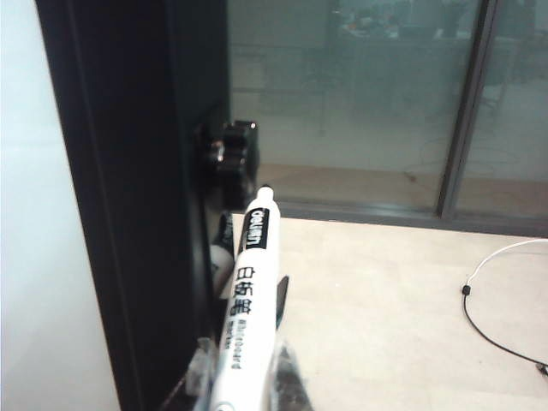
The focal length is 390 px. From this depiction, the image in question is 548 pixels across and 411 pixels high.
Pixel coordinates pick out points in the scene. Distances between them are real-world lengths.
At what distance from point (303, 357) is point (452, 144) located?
116.7 centimetres

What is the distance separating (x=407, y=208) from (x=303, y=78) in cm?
80.0

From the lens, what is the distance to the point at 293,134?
172.9cm

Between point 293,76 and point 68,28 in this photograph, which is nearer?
point 68,28

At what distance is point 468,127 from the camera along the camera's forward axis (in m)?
1.72

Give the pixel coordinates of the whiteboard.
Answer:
(34, 257)

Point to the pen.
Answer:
(248, 283)

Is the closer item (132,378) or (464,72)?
(132,378)

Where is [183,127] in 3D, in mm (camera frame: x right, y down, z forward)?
(-19, -15, 77)

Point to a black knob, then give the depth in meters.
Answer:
(230, 153), 0.090 meters

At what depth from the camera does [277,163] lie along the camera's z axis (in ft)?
5.88

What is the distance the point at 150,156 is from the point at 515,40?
191.7 centimetres

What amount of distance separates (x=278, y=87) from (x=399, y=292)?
3.146 ft

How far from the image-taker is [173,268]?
0.299 ft

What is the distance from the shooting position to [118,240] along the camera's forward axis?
0.09 meters

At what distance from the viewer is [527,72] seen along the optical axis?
164.7 cm

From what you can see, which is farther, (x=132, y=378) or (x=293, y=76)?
(x=293, y=76)

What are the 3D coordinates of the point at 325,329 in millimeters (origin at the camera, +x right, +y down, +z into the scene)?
(155, 412, 1286)

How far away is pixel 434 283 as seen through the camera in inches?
61.87

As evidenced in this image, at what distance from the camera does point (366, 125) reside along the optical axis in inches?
67.30
